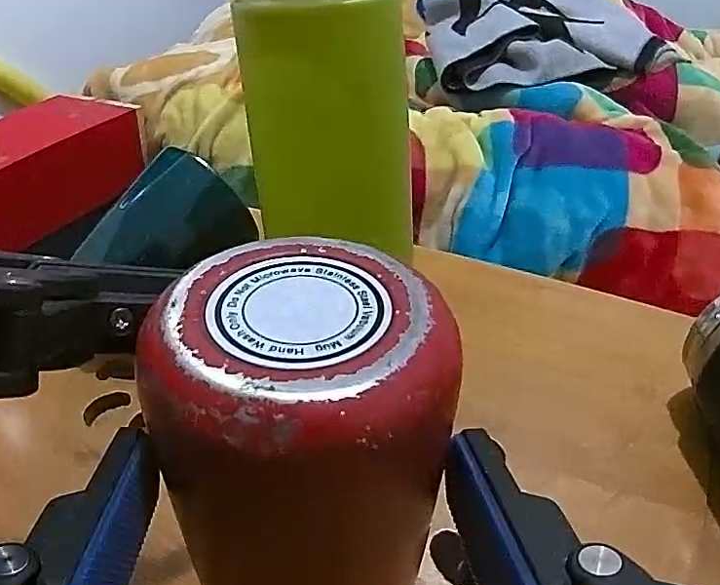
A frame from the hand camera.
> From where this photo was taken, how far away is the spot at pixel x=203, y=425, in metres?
0.088 m
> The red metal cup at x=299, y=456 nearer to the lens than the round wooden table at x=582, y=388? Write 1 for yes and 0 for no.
1
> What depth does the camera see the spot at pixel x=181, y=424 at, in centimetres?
8.9 cm
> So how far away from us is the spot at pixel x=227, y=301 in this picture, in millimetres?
105 mm
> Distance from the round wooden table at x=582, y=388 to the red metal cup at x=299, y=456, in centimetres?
21.0 cm
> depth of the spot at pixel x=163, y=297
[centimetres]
10.6 cm
